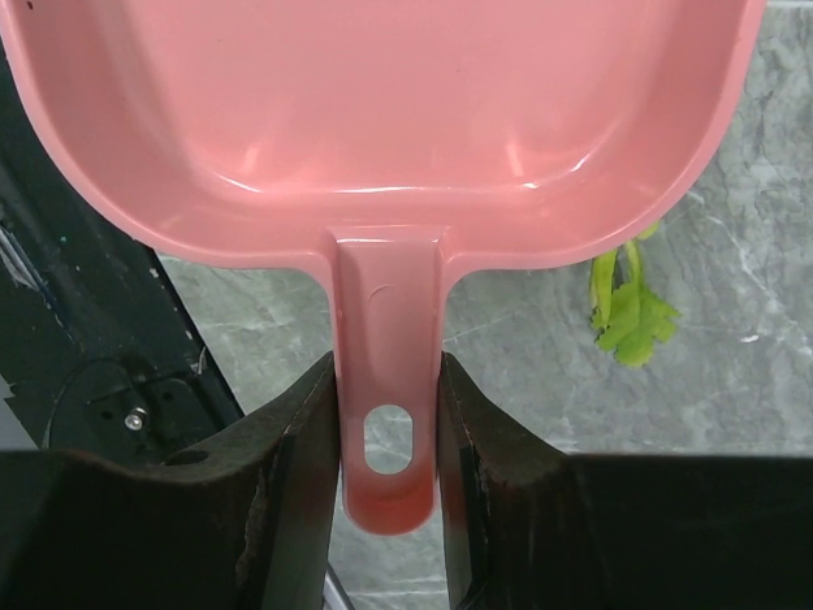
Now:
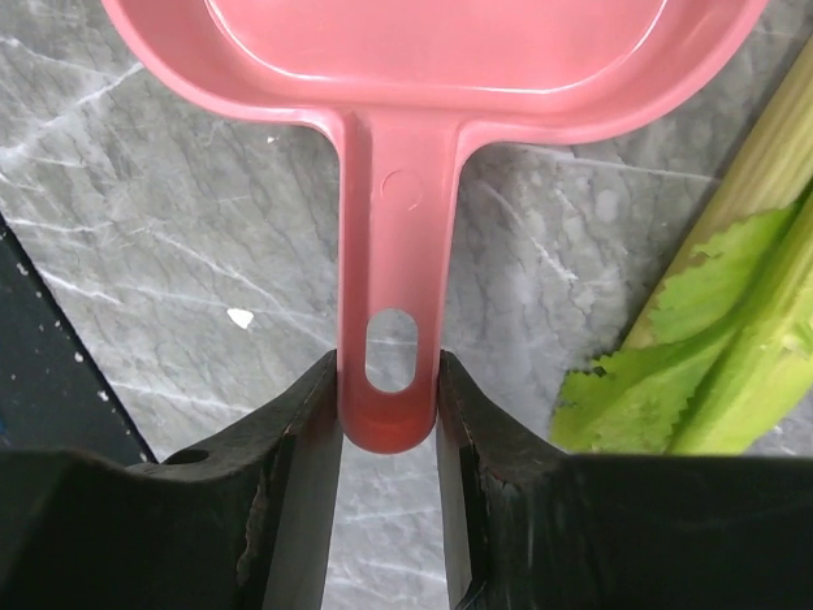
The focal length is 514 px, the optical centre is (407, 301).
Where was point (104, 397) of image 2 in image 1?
[155, 274]
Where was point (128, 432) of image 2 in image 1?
[175, 309]
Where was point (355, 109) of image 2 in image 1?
moved
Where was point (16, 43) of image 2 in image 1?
out of view
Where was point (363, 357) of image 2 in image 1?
moved
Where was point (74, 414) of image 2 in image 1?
[129, 297]
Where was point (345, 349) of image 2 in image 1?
moved
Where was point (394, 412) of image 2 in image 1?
moved
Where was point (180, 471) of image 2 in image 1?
on the gripper
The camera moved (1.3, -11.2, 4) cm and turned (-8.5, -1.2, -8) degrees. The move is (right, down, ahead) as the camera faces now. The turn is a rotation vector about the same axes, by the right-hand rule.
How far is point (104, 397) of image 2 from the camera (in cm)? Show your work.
In image 1: (155, 274)
Lens distortion: small
With the camera's turn undone = (155, 274) rotated by (8.5, 1.2, 8) degrees = (174, 162)
Shift in y = 162 - 397 = -235 px
Pixels from centre = 162 - 301 = -139 px
Depth = (focal length * move down - pixels from centre * move ahead) / shift = (514 * (-11.2) - (-139) * 4) / (-235) = (-5756.8 - (-556)) / (-235) = -5200.8 / (-235) = 22.1 cm
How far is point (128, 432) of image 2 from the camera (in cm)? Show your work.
In image 1: (175, 309)
Lens distortion: small
With the camera's turn undone = (175, 309) rotated by (8.5, 1.2, 8) degrees = (191, 201)
Shift in y = 201 - 432 = -231 px
Pixels from centre = 201 - 301 = -100 px
Depth = (focal length * move down - pixels from centre * move ahead) / shift = (514 * (-11.2) - (-100) * 4) / (-231) = (-5756.8 - (-400)) / (-231) = -5356.8 / (-231) = 23.2 cm
